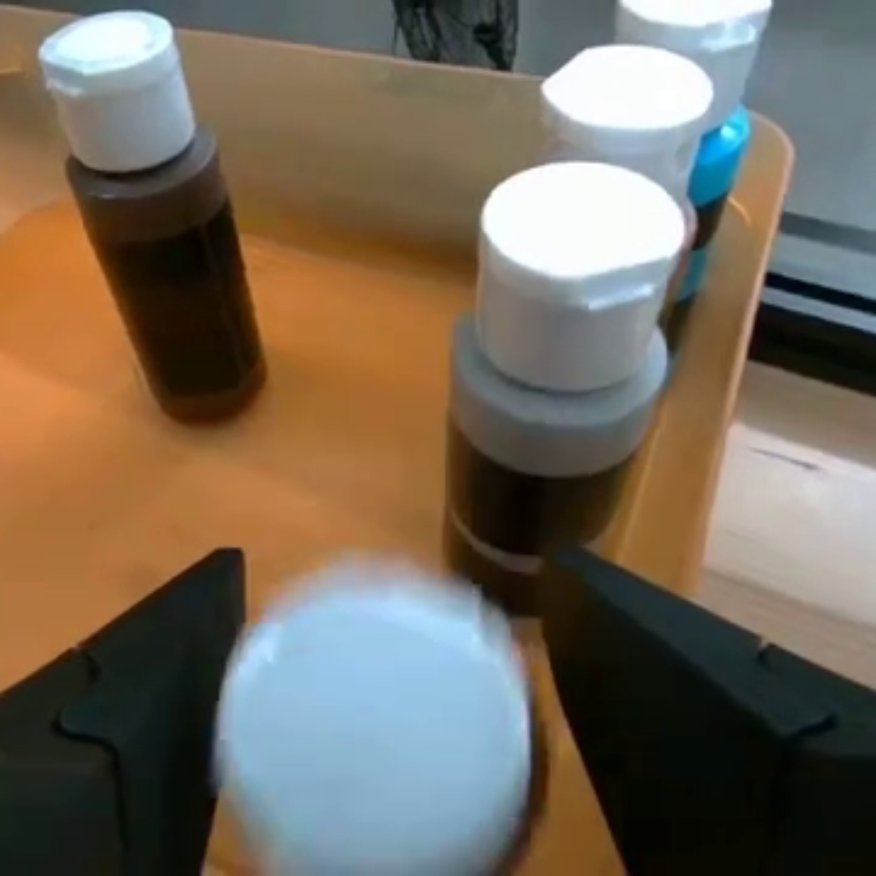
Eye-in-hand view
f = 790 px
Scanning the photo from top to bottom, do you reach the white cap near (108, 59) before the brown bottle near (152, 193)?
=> Yes.
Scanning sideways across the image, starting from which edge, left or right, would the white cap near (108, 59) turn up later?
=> Right.
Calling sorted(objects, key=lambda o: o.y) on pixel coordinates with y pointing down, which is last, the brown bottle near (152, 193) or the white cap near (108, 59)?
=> The brown bottle.
